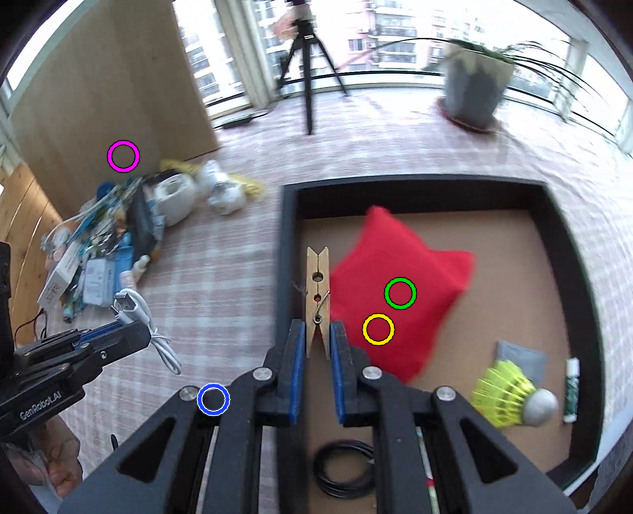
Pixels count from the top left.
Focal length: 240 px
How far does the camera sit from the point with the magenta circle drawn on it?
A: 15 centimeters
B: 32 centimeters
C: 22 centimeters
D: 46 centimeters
B: 32 centimeters
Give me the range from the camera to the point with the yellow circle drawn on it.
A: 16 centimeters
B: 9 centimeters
A: 16 centimeters
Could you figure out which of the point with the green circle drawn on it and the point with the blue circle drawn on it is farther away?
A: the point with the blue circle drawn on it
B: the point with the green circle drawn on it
B: the point with the green circle drawn on it
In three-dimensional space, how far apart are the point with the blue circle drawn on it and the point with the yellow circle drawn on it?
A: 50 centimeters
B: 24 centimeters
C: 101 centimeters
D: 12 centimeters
D: 12 centimeters
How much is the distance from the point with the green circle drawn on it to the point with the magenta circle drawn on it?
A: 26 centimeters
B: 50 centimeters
B: 50 centimeters
